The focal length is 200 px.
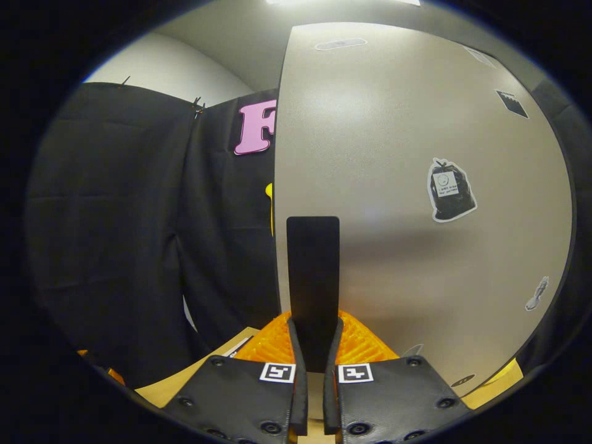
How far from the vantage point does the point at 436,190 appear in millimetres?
122

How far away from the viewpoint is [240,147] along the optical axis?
0.726 metres

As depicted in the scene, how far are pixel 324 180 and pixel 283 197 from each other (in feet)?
0.119

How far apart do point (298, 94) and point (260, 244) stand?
0.647 m

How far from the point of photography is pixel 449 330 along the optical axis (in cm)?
11.7

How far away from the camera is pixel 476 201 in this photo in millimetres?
111

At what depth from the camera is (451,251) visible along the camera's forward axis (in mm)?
119

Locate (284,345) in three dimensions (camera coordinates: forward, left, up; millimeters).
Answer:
(89, 8, -77)

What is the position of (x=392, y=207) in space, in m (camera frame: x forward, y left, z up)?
(0.132, -0.071, 0.013)

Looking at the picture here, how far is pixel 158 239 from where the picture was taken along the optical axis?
0.700m

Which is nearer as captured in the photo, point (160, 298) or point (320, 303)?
point (320, 303)

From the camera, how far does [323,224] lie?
11.2 cm

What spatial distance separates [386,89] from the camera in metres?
0.129

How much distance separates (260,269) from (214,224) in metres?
0.273

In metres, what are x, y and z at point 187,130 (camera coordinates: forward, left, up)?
(0.797, 0.574, 0.533)

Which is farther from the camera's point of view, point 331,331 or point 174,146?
point 174,146

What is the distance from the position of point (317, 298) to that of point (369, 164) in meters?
0.116

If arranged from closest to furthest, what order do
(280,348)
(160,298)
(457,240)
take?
1. (280,348)
2. (457,240)
3. (160,298)

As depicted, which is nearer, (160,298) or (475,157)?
(475,157)

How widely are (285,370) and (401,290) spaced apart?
11.5 cm

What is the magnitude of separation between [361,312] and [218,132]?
0.882 metres

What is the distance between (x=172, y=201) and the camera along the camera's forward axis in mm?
761

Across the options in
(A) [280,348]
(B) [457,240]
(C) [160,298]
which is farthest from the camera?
(C) [160,298]
